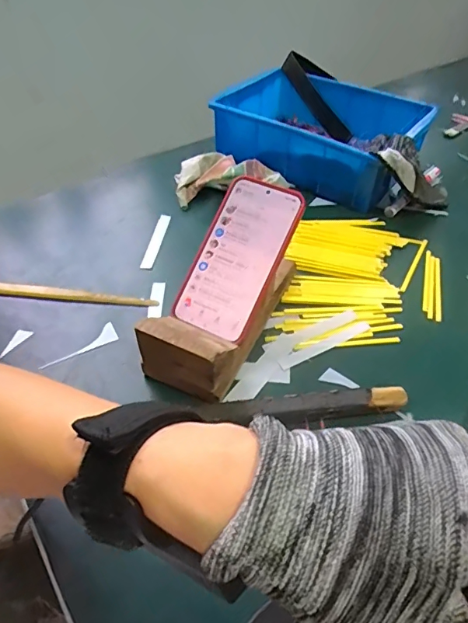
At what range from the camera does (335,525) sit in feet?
0.441

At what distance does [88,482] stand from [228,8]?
5.350 feet

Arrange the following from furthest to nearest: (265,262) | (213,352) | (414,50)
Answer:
(414,50) > (265,262) > (213,352)

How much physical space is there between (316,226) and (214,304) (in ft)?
0.750

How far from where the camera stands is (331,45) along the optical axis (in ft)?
5.749

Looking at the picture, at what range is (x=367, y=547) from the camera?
0.130 m

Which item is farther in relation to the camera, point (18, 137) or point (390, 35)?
point (390, 35)

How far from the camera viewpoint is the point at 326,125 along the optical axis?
2.569ft

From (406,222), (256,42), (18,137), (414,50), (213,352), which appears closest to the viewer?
(213,352)

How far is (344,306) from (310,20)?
5.028ft

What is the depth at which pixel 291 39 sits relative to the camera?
1.675 metres

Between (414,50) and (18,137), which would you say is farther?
(414,50)

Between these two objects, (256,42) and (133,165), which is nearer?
(133,165)

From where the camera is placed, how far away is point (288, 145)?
641 mm

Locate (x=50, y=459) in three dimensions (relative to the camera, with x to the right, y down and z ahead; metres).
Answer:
(-0.084, 0.068, 0.212)

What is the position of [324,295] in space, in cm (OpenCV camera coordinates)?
(10.2, -1.8, 52.2)

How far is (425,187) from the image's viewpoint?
0.635 metres

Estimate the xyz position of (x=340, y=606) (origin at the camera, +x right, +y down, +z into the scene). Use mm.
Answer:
(30, 83, 131)

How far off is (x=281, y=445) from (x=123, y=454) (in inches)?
2.19

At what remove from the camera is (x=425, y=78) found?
1.041 meters

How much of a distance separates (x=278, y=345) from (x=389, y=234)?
244 millimetres

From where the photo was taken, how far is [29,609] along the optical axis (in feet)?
2.991

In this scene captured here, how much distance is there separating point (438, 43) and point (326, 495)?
2.135 metres
